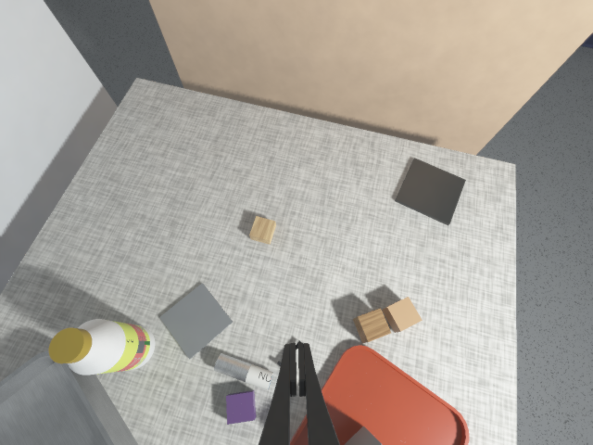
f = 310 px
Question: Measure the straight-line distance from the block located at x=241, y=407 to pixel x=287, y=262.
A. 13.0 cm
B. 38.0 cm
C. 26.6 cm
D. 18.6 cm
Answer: D

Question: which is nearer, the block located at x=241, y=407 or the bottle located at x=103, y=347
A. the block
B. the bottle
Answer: B

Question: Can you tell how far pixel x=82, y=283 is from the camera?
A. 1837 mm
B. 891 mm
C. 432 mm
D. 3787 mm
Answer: C

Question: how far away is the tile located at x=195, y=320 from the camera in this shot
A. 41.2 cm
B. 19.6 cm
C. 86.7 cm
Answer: A

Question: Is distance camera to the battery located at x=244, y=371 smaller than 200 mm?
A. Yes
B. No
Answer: B

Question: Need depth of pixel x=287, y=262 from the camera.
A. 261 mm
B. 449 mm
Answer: B

